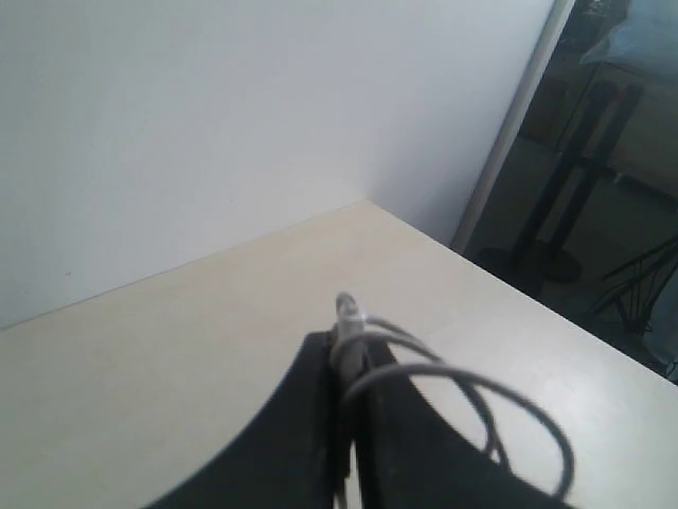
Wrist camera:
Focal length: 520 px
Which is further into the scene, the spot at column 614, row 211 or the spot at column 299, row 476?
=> The spot at column 614, row 211
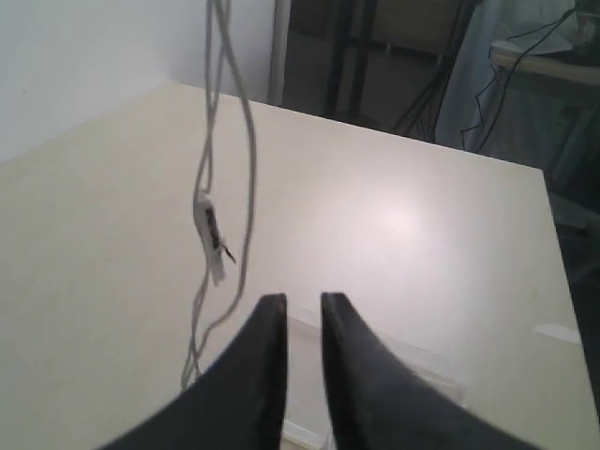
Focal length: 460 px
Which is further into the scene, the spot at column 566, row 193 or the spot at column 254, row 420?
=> The spot at column 566, row 193
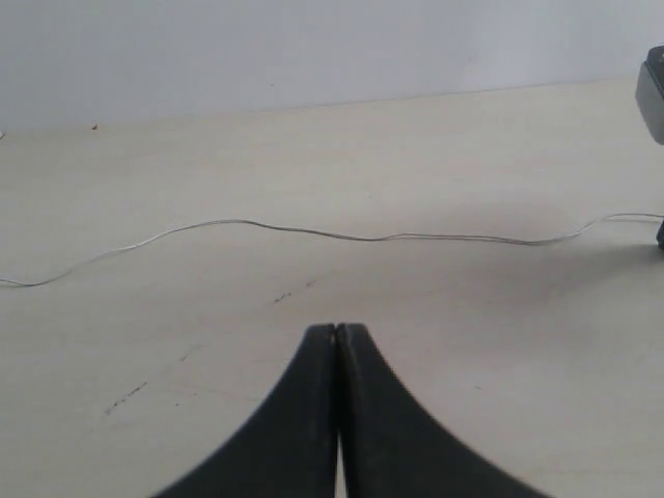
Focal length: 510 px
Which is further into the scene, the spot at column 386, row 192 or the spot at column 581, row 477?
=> The spot at column 386, row 192
